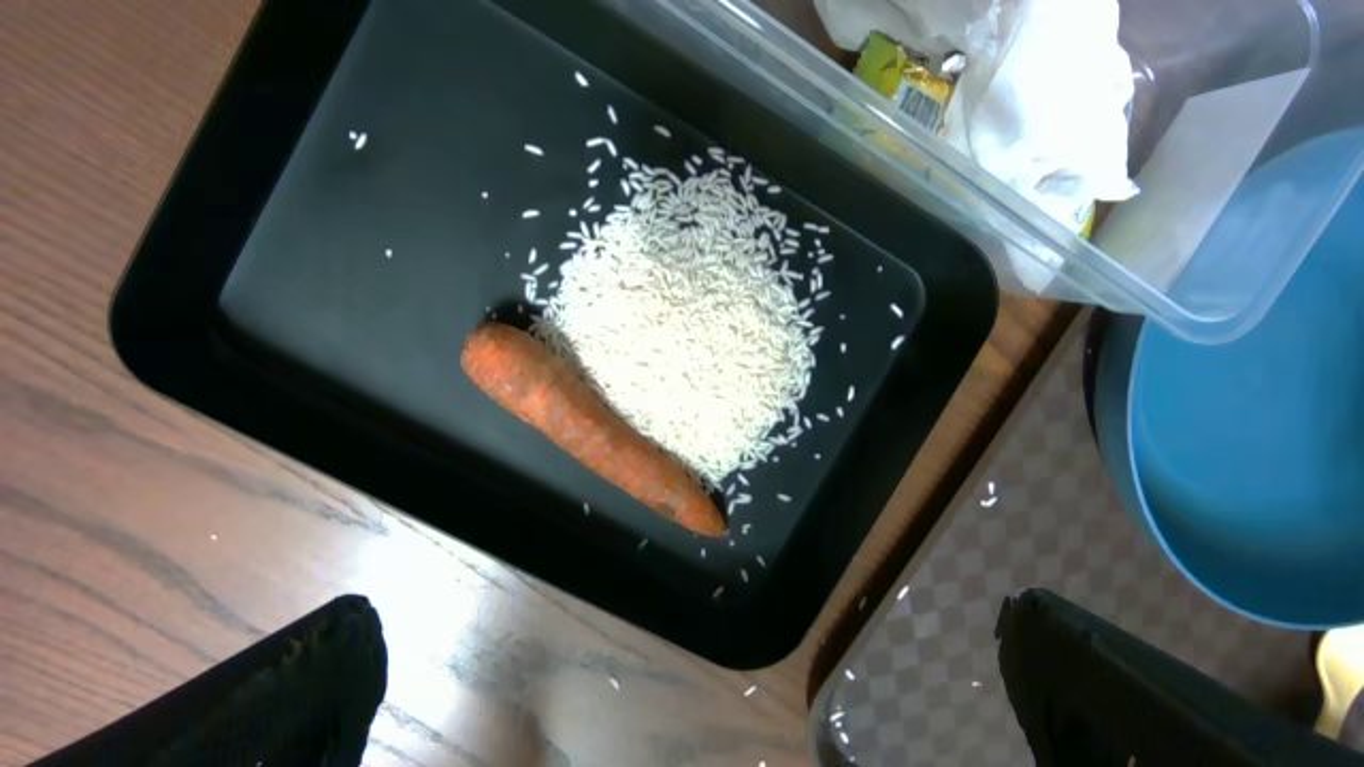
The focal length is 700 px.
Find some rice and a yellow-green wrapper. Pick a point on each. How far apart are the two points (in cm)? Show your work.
Rice: pixel (683, 309), depth ≈ 28.1 cm
Yellow-green wrapper: pixel (906, 77), depth ≈ 25.1 cm
Gap in the image plane ≈ 11.5 cm
Depth gap = 28.1 - 25.1 = 3.0 cm
Total distance = √(gap in the image plane² + depth gap²) = √(11.5² + 3.0²) = 11.9 cm
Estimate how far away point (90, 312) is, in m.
0.259
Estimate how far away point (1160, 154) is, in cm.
27.2
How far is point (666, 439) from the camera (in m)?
0.286
